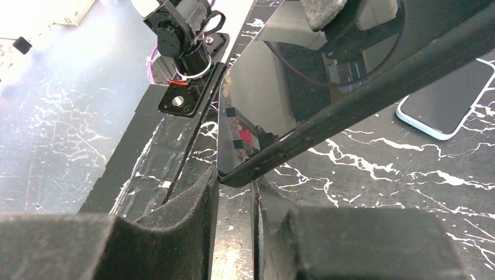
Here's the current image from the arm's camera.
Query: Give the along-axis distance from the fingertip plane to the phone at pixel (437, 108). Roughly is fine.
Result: ~0.17 m
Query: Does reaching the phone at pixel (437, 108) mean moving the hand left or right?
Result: Right
